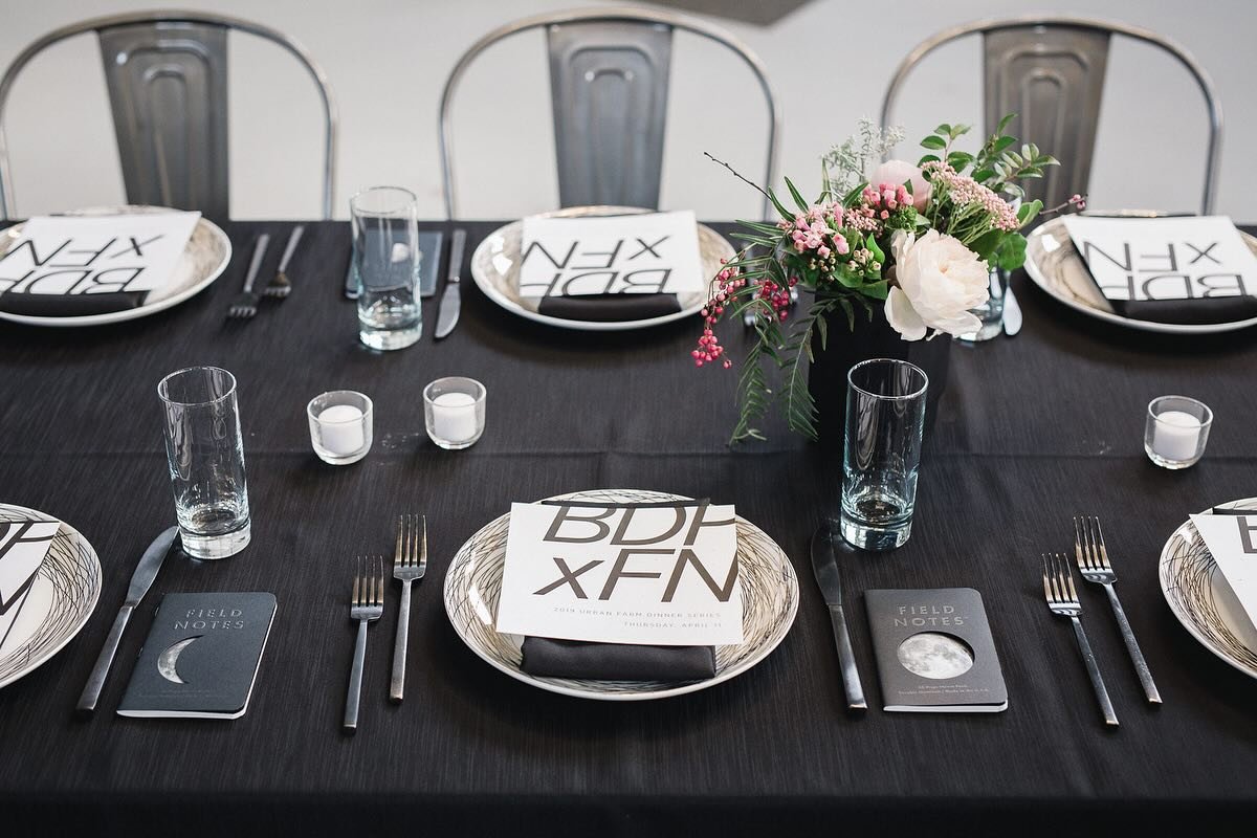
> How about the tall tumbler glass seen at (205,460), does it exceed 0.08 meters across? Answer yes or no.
no
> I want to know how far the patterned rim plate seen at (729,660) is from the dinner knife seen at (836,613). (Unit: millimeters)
105 millimeters
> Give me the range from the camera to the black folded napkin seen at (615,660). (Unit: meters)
1.393 meters
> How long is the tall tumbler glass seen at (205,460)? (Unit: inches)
6.0 inches
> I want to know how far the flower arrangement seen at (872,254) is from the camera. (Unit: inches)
59.9 inches
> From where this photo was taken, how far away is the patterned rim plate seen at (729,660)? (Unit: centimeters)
141.0 centimeters
